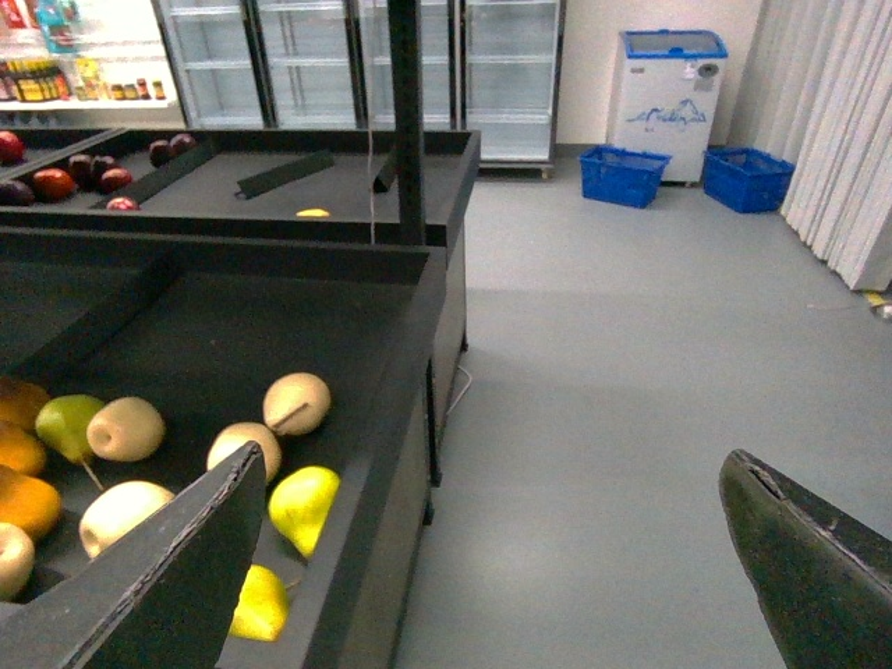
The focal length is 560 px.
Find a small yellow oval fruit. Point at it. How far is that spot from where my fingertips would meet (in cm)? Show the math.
Where the fingertips would meet: at (489, 465), depth: about 10.0 cm
Small yellow oval fruit: at (298, 397), depth: about 69.4 cm
Forward = object depth - fingertip depth = 69.4 - 10.0 = 59.4 cm
Right of the fingertips: about -19.2 cm
Down from the fingertips: about 4.9 cm
Distance = sqrt(forward^2 + right^2 + down^2) = sqrt(59.4^2 + (-19.2)^2 + 4.9^2) = 62.6 cm
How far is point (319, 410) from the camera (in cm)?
70.7
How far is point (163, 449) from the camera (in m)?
0.685
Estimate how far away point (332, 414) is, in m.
0.739
